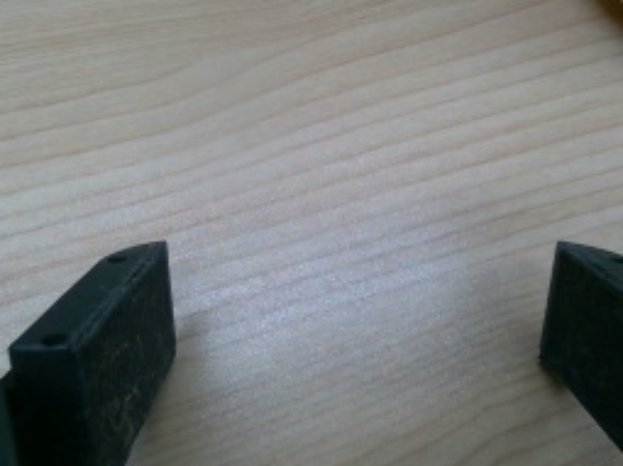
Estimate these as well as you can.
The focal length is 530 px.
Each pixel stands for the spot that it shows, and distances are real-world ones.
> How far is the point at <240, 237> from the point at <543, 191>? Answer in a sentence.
Going straight from the point at <240, 237> to the point at <543, 191> covers 7.4 cm.
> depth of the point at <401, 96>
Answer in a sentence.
The point at <401, 96> has a depth from the camera of 14.5 cm.
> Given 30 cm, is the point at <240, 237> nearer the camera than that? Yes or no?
yes
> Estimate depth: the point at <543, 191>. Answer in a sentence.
The range from the camera to the point at <543, 191> is 13.0 cm.
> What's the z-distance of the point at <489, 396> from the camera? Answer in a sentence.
The range from the camera to the point at <489, 396> is 10.5 cm.
